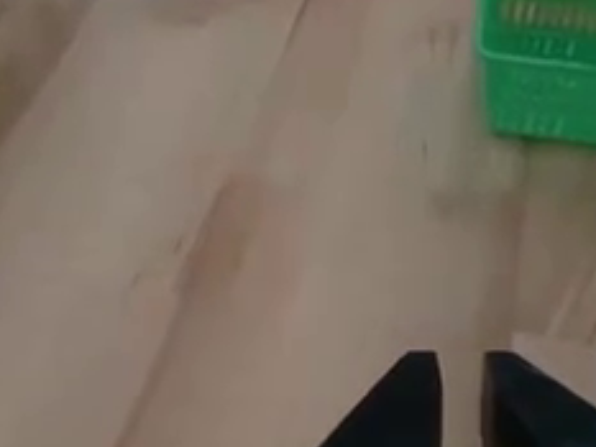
Measured from the camera, the spot at column 211, row 231 is fifteen inches away.
The spot at column 274, row 70 is at a depth of eighteen inches.
Measured from the camera, the spot at column 29, row 205 is sixteen inches away.
The spot at column 415, row 274 has a depth from the camera of fourteen inches.
Measured from the camera, the spot at column 344, row 215 is fifteen inches away.
The Euclidean distance from the spot at column 313, row 126 to the spot at column 211, row 231 measures three inches.
The picture puts the spot at column 313, row 126 at a depth of seventeen inches.
In the real scene, the spot at column 29, row 205 and the spot at column 52, row 83 are separated by three inches, point to point.
